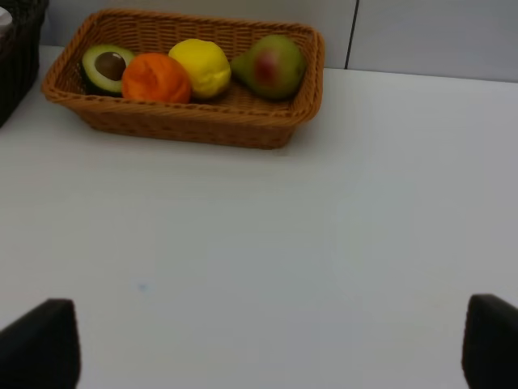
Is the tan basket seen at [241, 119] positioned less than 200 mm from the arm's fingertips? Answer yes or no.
No.

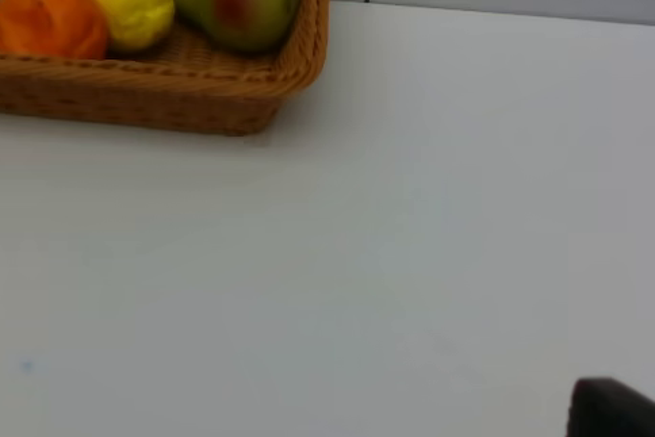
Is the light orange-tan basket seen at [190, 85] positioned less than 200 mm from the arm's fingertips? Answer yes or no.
No.

